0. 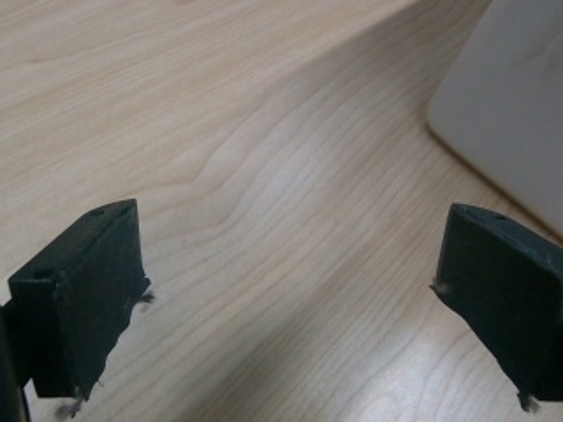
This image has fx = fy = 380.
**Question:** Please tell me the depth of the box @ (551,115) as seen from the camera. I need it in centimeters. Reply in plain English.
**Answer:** It's roughly 15.4 cm from the lens.

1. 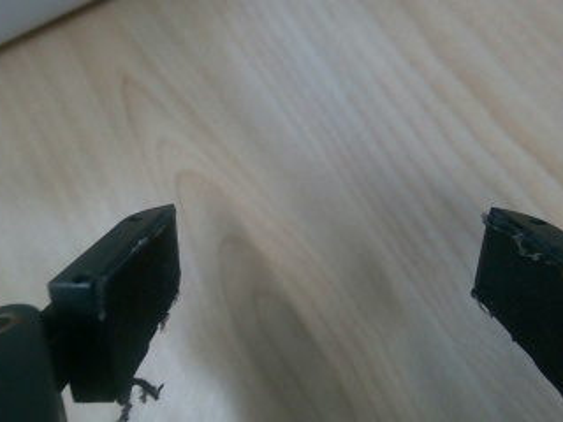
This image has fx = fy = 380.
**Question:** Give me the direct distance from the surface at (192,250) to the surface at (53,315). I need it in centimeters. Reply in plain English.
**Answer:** That's roughly 6.8 cm.

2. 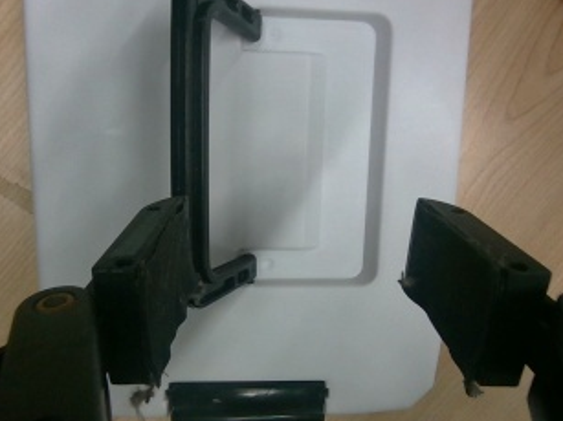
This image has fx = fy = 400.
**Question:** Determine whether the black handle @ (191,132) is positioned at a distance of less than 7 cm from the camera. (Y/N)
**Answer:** N

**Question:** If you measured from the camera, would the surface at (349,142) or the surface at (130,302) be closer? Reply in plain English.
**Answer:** The surface at (130,302) is closer.

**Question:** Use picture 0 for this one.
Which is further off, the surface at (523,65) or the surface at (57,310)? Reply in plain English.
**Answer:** Farther: the surface at (523,65)

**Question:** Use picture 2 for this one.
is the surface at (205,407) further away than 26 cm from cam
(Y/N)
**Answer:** N

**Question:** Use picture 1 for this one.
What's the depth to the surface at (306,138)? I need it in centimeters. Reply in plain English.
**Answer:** Depth: 14.3 cm.

